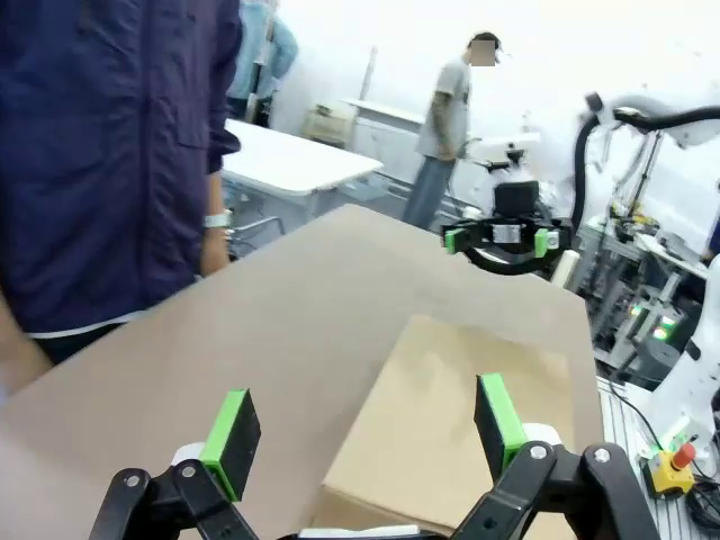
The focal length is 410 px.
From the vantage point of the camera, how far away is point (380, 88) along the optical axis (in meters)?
3.638

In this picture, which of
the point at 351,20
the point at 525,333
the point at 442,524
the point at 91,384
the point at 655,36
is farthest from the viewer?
the point at 351,20

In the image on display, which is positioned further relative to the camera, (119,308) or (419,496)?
(119,308)

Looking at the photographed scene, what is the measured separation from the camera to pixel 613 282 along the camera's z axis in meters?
2.078

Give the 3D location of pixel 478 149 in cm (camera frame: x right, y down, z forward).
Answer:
(15.5, -16.8, 50.6)

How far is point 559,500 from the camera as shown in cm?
8.9

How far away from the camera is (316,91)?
388.8 centimetres

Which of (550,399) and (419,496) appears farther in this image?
(550,399)

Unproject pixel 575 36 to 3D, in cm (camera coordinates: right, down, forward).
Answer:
(190.3, -213.0, 281.6)

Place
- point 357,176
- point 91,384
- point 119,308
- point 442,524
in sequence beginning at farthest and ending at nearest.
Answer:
point 357,176 → point 119,308 → point 91,384 → point 442,524

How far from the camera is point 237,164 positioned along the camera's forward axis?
3.416ft

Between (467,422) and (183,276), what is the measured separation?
0.411 meters

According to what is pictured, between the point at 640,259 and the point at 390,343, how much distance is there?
2.084 m

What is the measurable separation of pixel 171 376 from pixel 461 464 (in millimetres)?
300

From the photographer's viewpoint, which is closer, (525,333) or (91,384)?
(91,384)

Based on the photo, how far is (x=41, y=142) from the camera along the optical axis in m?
0.287

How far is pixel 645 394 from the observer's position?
2.393 ft

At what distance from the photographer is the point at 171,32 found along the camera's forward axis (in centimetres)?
35.8

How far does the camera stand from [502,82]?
327.8 centimetres

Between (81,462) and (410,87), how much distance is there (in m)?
3.882

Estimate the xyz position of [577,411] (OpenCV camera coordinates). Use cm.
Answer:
(29.9, 18.5, 48.6)

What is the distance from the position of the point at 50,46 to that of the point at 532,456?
44.6 cm

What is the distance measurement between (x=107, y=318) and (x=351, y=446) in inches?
13.71
